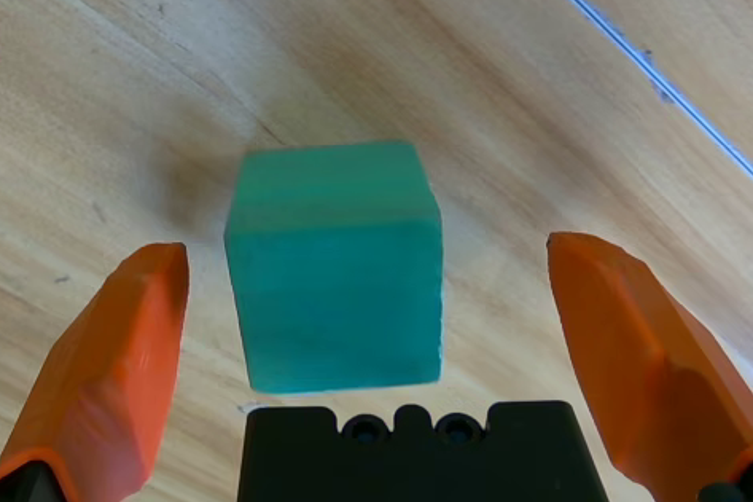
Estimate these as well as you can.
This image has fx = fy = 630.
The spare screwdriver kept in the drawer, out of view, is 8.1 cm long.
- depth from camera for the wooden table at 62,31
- Approximately 135 mm.
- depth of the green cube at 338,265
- Approximately 117 mm.
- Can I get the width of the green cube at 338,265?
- Approximately 39 mm.
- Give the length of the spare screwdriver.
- The spare screwdriver is 8.1 cm long.
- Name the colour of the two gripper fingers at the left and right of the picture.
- Orange.
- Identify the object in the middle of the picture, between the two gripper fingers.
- It is a teal-green cube.
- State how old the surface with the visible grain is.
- The photo doesn't show the surface's age, so I can't tell.
